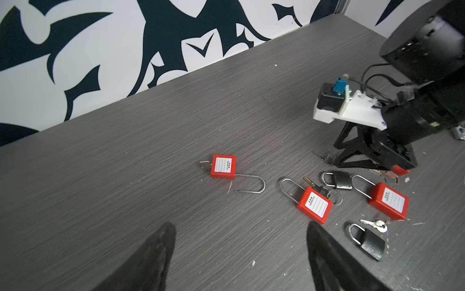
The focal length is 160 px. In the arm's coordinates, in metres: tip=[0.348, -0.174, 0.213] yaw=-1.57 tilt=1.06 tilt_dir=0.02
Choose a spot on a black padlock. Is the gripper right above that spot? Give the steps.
Black padlock: at (372, 243)
Going straight down, the gripper lands at: (241, 248)
Error right in the picture: about 0.201 m
Error up in the picture: about 0.004 m
Picture right, in the arm's axes = (cos(yaw), sin(yaw)) = (cos(-1.57), sin(-1.57)) = (0.001, -1.000)
Picture up, in the arm's axes = (-sin(yaw), cos(yaw)) = (1.000, 0.001)
Move = error right * picture right + error up * picture up = 0.201 * (0.001, -1.000) + 0.004 * (1.000, 0.001) = (0.004, -0.201) m
Goal = tip + move = (0.348, -0.174) + (0.004, -0.201) = (0.352, -0.375) m
Length of the move = sqrt(0.004^2 + (-0.201)^2) = 0.201 m
Lined up (within 0.02 m)? 0.201 >= 0.02, so no
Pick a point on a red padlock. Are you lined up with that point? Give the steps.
Red padlock: at (386, 200)
Going straight down, the gripper lands at: (241, 248)
Error right in the picture: about 0.245 m
Error up in the picture: about 0.060 m
Picture right, in the arm's axes = (cos(yaw), sin(yaw)) = (cos(-1.57), sin(-1.57)) = (0.001, -1.000)
Picture up, in the arm's axes = (-sin(yaw), cos(yaw)) = (1.000, 0.001)
Move = error right * picture right + error up * picture up = 0.245 * (0.001, -1.000) + 0.060 * (1.000, 0.001) = (0.060, -0.245) m
Goal = tip + move = (0.348, -0.174) + (0.060, -0.245) = (0.408, -0.419) m
Length of the move = sqrt(0.060^2 + (-0.245)^2) = 0.252 m
Lined up (within 0.02 m)? 0.252 >= 0.02, so no
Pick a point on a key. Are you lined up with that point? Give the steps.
Key: at (378, 224)
Going straight down, the gripper lands at: (241, 248)
Error right in the picture: about 0.229 m
Error up in the picture: about 0.028 m
Picture right, in the arm's axes = (cos(yaw), sin(yaw)) = (cos(-1.57), sin(-1.57)) = (0.001, -1.000)
Picture up, in the arm's axes = (-sin(yaw), cos(yaw)) = (1.000, 0.001)
Move = error right * picture right + error up * picture up = 0.229 * (0.001, -1.000) + 0.028 * (1.000, 0.001) = (0.028, -0.229) m
Goal = tip + move = (0.348, -0.174) + (0.028, -0.229) = (0.376, -0.403) m
Length of the move = sqrt(0.028^2 + (-0.229)^2) = 0.231 m
Lined up (within 0.02 m)? 0.231 >= 0.02, so no
